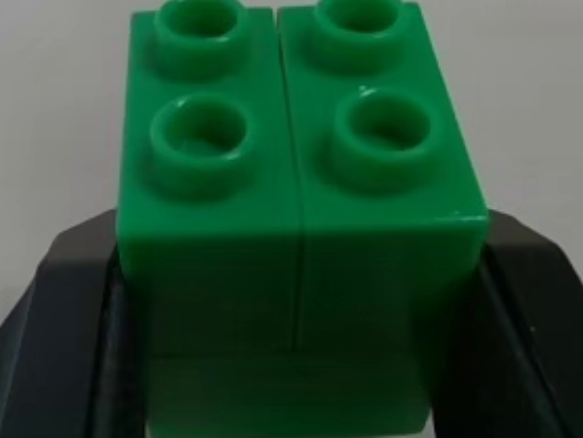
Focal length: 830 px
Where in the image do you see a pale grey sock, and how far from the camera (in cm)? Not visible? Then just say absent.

absent

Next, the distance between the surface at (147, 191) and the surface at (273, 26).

roughly 2.8 centimeters

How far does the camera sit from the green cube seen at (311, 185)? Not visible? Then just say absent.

roughly 7.6 centimeters

